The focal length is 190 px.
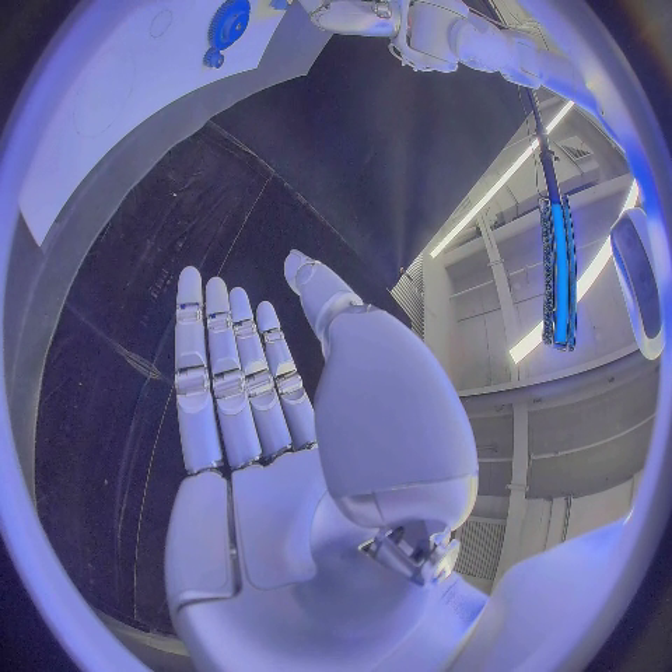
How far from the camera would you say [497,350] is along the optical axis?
192.6 cm

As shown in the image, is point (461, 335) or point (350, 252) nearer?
point (350, 252)

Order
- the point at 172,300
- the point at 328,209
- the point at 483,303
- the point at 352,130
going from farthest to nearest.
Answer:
1. the point at 483,303
2. the point at 328,209
3. the point at 352,130
4. the point at 172,300

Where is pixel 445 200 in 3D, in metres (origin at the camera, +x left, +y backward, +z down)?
(-0.753, -0.975, -0.699)

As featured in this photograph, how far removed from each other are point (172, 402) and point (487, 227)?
316.6cm

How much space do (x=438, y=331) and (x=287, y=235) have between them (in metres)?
1.947

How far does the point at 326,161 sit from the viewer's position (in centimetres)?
80.0

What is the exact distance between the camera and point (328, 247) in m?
0.952

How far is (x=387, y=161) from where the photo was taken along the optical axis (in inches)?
32.48

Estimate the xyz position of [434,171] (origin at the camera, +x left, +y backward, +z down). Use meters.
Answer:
(-0.617, -0.854, -0.772)

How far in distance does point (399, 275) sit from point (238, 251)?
109.3 cm

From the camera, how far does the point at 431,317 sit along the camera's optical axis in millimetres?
1954

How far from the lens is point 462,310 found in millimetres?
2348

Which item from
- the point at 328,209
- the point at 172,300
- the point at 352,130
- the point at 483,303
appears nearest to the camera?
the point at 172,300

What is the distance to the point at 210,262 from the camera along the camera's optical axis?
0.617 metres

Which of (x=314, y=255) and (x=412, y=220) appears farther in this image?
(x=412, y=220)

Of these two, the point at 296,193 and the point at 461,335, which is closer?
the point at 296,193

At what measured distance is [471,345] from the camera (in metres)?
2.200

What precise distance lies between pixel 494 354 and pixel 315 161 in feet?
8.842

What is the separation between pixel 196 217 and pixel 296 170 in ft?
1.669

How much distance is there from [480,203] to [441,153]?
1.430 meters

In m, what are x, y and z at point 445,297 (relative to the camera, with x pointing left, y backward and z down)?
(-1.598, -2.305, -0.416)

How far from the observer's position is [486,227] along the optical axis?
71.11 inches
